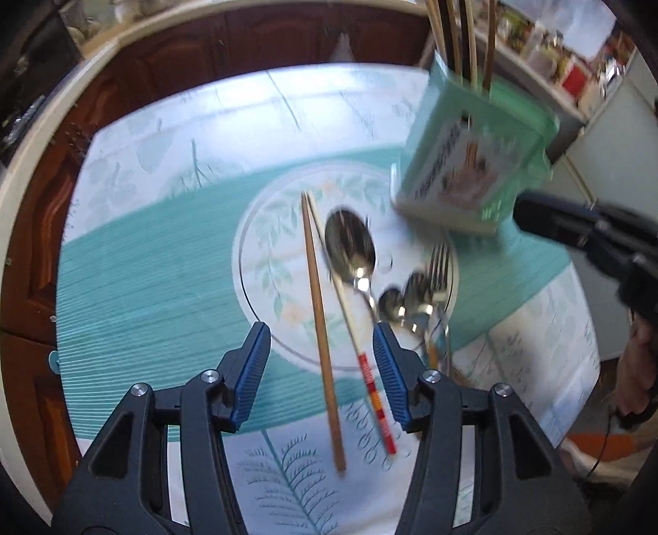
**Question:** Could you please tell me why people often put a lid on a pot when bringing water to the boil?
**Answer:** A lid traps heat, so the water boils sooner and less energy is used.

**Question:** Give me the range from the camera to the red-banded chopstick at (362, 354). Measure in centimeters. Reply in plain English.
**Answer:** The red-banded chopstick at (362, 354) is at a depth of 14.9 cm.

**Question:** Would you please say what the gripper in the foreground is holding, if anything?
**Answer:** Nothing; its jaws are open.

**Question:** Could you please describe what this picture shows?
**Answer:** A robot gripper faces a table with a patterned cover, where chopsticks, spoons and a fork lie near a container holding more chopsticks, with kitchen cabinets behind.

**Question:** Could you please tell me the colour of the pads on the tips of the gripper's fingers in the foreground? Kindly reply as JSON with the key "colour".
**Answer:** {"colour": "blue"}

